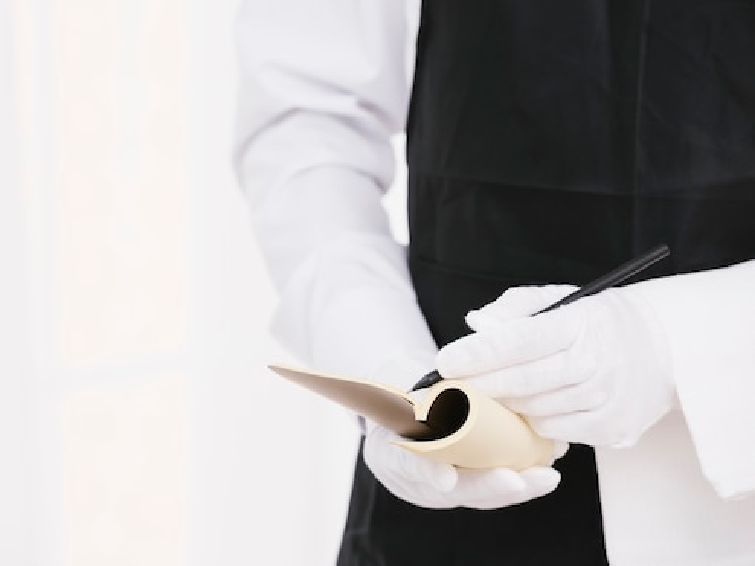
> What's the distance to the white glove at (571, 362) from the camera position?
~83.7cm
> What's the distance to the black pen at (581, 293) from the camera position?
~83.6cm
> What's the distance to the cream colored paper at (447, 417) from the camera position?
~83.7cm
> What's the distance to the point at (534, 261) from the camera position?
~99.1cm
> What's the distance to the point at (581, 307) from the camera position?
~84.9cm
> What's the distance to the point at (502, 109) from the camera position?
~99.8cm
